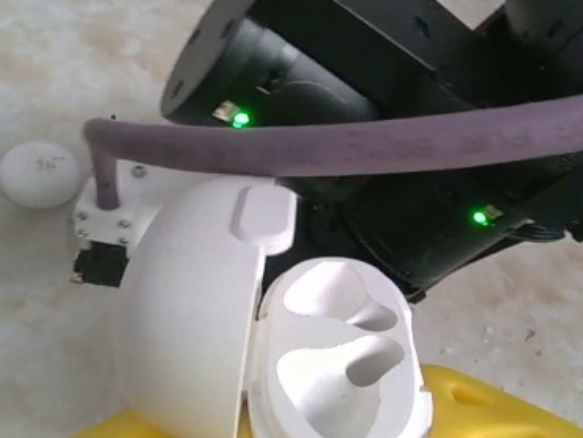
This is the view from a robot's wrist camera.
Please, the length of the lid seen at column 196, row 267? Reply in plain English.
About 0.032m, I think.
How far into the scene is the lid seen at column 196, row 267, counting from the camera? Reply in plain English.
It's 0.067m away.
